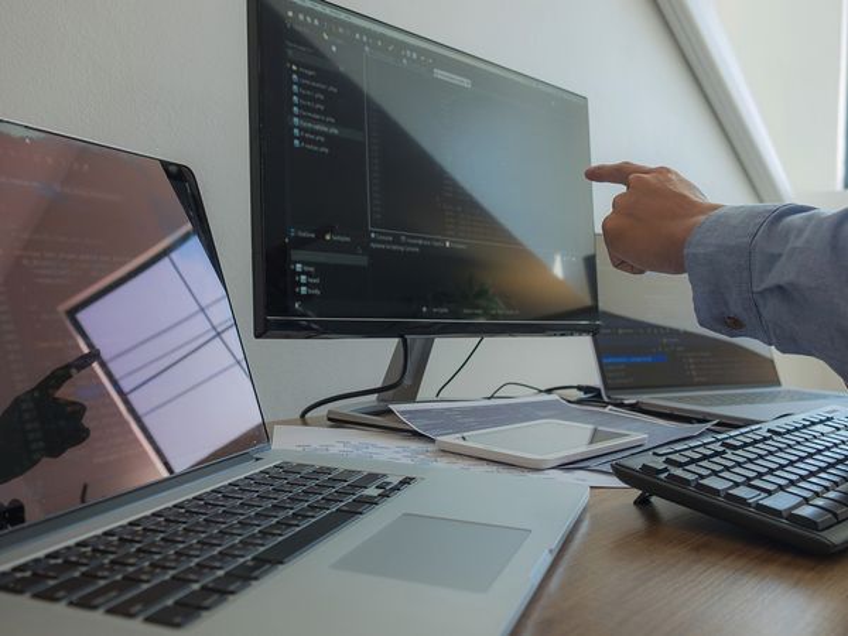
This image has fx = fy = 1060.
I'd like the distance from the camera to the monitor stand.
a: 26 inches
b: 76 inches
c: 16 inches
d: 45 inches
d
Longest visible extent of the white tablet?
a: 3 inches
b: 7 inches
b
distance the shirt cuff at (x=727, y=270) and the laptop keyboard at (x=746, y=397)
a: 4 inches
b: 18 inches
c: 2 inches
d: 9 inches
b
In terms of distance to the camera, which is greater: the laptop keyboard at (x=746, y=397) or the shirt cuff?
a: the laptop keyboard
b: the shirt cuff
a
